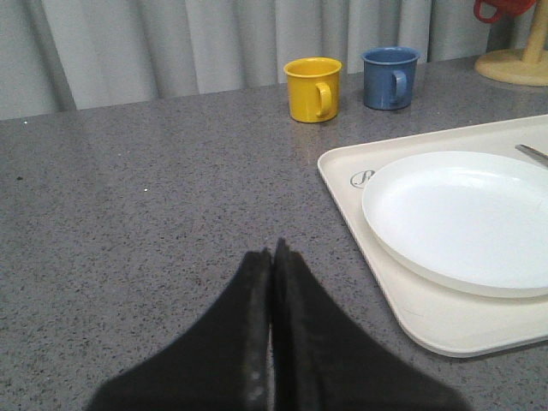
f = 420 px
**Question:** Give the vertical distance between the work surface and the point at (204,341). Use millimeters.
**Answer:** 178 mm

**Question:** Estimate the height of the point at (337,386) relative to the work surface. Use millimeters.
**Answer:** 181 mm

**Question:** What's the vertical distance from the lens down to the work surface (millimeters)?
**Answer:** 237 mm

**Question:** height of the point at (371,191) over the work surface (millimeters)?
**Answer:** 18 mm

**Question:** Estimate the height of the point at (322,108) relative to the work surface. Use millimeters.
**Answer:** 26 mm

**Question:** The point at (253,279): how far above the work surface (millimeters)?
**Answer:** 166 mm

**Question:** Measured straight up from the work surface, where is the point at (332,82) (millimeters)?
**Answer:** 53 mm

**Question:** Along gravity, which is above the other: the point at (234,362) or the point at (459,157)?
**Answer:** The point at (234,362)

